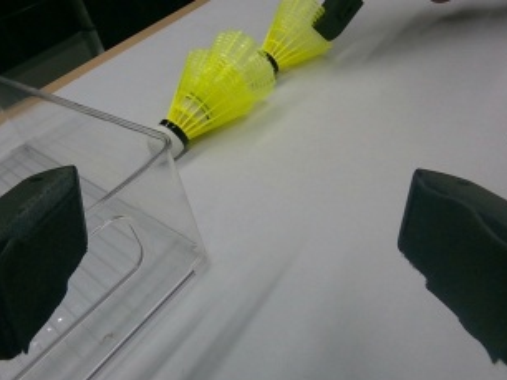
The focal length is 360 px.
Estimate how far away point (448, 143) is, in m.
0.227
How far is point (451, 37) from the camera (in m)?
0.335
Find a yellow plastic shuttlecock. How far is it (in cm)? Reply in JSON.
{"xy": [227, 78], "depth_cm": 27.0}
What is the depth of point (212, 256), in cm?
20.1
